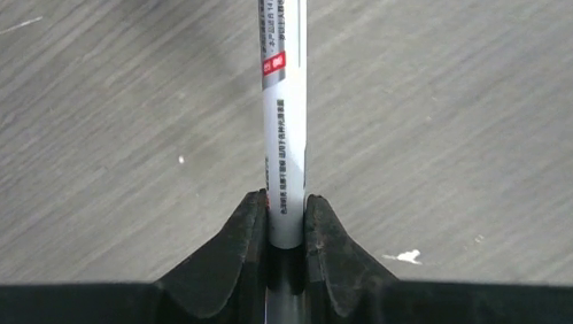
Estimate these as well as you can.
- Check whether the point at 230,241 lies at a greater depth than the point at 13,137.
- No
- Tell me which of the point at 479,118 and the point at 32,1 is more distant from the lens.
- The point at 479,118
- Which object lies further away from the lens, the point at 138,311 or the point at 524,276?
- The point at 524,276
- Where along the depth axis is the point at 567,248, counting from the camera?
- 27.7 centimeters
